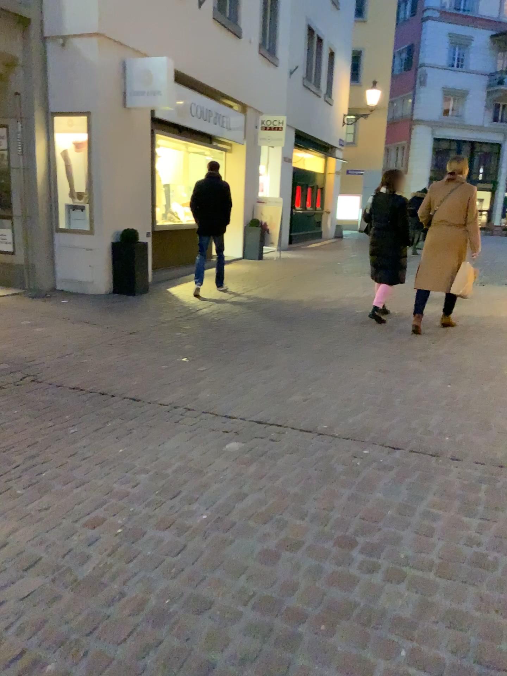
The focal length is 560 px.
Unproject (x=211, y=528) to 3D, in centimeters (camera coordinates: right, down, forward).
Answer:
(-16, 78, 221)

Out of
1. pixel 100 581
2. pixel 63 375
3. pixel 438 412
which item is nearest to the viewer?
pixel 100 581

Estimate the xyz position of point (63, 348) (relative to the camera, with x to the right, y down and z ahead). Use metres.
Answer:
(-1.69, 0.16, 4.98)

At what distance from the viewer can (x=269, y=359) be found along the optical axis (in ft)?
15.0

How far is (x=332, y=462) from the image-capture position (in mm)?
2758

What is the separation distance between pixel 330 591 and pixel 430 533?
0.52 meters

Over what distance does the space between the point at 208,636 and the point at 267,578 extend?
318 mm

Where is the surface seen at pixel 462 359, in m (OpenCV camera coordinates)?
(1.64, 0.22, 4.38)

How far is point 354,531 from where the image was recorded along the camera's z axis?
85.4 inches

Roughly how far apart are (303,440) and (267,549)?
1.00m

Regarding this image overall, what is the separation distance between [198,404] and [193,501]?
1.21 metres

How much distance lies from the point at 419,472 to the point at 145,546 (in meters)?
1.30

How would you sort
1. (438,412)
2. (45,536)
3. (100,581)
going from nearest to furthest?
(100,581) < (45,536) < (438,412)

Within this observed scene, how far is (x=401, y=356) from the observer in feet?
15.0

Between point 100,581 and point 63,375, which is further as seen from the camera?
point 63,375

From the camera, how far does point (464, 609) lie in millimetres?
1738

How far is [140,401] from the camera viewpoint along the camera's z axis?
367cm

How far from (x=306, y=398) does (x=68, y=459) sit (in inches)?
60.5

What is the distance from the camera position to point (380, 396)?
3.67m

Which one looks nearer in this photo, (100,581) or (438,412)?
(100,581)

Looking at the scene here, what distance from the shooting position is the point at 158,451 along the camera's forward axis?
115 inches

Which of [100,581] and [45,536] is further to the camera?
[45,536]

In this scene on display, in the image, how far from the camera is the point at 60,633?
1690 millimetres
